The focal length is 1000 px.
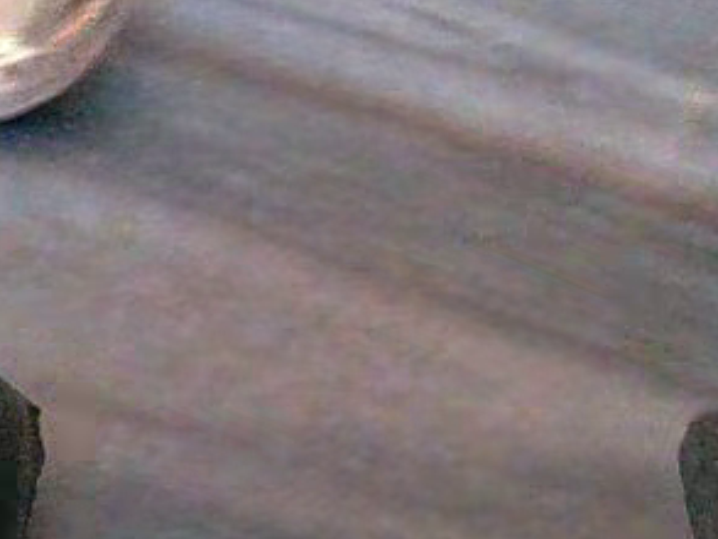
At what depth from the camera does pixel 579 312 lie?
5.60 inches

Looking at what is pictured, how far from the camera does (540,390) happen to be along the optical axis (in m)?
0.130

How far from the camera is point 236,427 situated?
0.115 metres

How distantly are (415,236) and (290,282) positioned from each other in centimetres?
2.2

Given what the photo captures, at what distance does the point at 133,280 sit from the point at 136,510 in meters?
0.034

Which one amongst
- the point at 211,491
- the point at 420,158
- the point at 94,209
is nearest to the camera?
the point at 211,491

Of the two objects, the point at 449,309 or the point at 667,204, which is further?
the point at 667,204

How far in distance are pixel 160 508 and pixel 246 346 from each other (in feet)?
0.085

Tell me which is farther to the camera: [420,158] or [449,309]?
[420,158]

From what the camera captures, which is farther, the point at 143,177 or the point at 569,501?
the point at 143,177

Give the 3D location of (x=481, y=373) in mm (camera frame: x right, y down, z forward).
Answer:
(16, 14, 130)

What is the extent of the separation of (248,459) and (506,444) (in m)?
0.032

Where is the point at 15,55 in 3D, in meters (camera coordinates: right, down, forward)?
(-0.047, -0.030, 0.134)

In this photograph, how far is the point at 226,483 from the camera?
0.359ft

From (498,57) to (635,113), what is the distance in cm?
2.6

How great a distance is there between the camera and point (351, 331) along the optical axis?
0.129 metres

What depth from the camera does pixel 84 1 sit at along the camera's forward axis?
0.141 m

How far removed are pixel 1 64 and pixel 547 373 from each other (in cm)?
8.5

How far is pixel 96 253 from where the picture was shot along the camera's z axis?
128 mm

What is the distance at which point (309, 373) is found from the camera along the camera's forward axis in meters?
0.123

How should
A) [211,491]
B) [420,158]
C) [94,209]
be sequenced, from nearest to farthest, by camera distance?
[211,491]
[94,209]
[420,158]

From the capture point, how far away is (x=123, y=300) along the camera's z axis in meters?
0.124

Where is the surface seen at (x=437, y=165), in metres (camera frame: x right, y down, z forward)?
(0.012, -0.016, 0.157)
